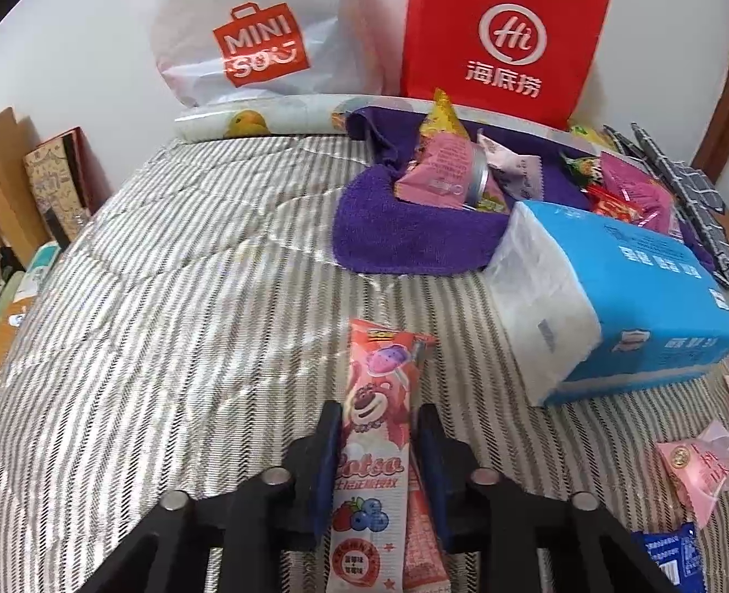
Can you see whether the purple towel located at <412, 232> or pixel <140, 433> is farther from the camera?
Probably the purple towel located at <412, 232>.
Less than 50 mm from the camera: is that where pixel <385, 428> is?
No
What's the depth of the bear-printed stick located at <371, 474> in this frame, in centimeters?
Depth: 9.0 cm.
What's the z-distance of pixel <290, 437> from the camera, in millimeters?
116 mm.
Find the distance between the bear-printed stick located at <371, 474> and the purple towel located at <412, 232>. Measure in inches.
About 4.6 in, straight-line.
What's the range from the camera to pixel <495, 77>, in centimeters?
Approximately 32.4 cm.
